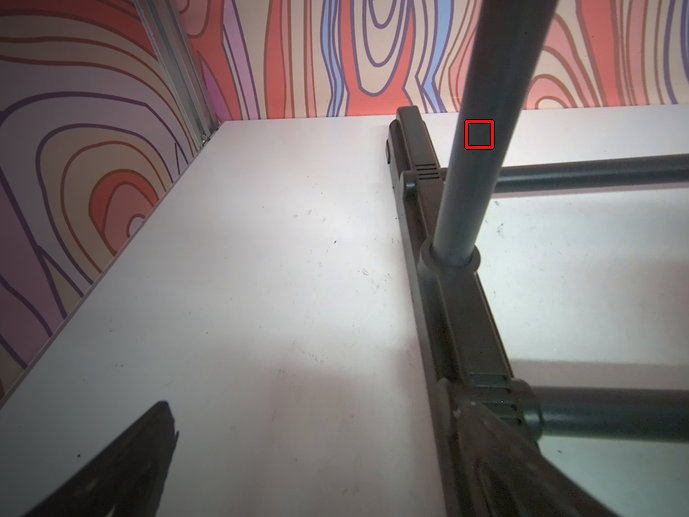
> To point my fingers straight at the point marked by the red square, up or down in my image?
up
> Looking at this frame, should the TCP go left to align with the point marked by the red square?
no
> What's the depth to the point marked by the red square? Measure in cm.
10.9 centimetres
